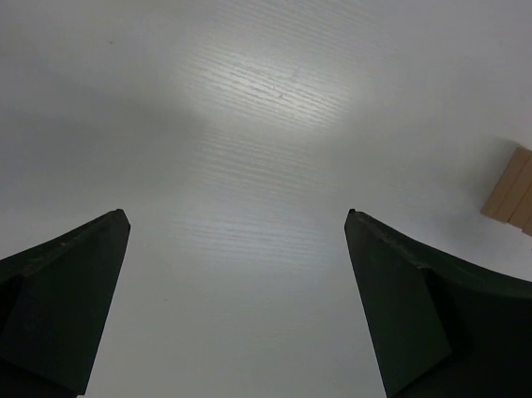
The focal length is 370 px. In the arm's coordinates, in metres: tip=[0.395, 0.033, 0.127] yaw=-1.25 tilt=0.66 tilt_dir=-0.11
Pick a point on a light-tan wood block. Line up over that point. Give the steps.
Light-tan wood block: pixel (522, 210)
Spot straight below the gripper: (188, 156)
Offset right in the picture ≈ 0.303 m
Offset up in the picture ≈ -0.070 m
Picture right, in the arm's axes = (cos(yaw), sin(yaw)) = (cos(-1.25), sin(-1.25)) = (0.315, -0.949)
Picture up, in the arm's axes = (-sin(yaw), cos(yaw)) = (0.949, 0.315)
Move = offset right × picture right + offset up × picture up = 0.303 × (0.315, -0.949) + (-0.070) × (0.949, 0.315) = (0.029, -0.310) m
New position = tip + move = (0.395, 0.033) + (0.029, -0.310) = (0.424, -0.277) m
Distance to move = √(0.029² + (-0.310)²) = 0.311 m
Lined up before the move (within 0.02 m)? 0.311 ≥ 0.02, so no
